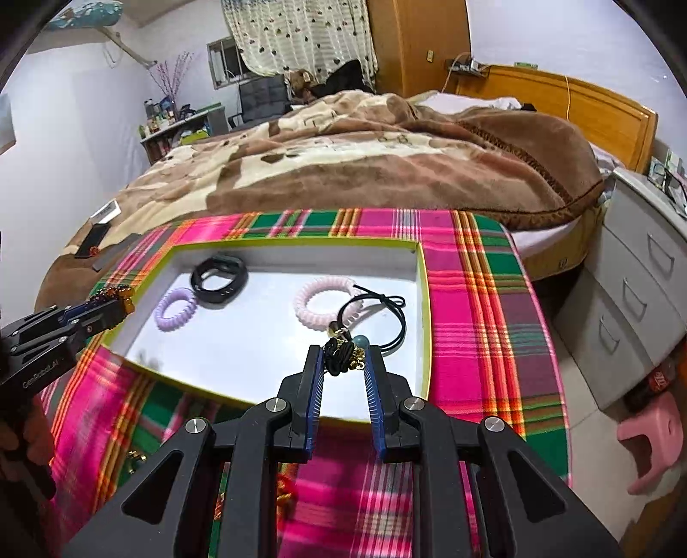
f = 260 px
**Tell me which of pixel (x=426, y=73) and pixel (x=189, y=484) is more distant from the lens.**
I'd go with pixel (x=426, y=73).

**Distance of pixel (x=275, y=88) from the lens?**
Pixel (x=275, y=88) sits about 181.6 centimetres away.

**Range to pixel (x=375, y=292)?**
Estimated at 21.0 centimetres.

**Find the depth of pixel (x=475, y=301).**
About 20.5 centimetres.

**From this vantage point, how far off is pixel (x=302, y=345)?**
Looks like 19.5 centimetres.

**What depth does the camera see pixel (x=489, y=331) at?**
It's roughly 18.3 centimetres from the lens.

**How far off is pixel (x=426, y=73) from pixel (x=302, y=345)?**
It's about 199.4 centimetres.

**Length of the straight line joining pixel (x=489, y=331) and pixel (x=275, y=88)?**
They're about 254.3 centimetres apart.

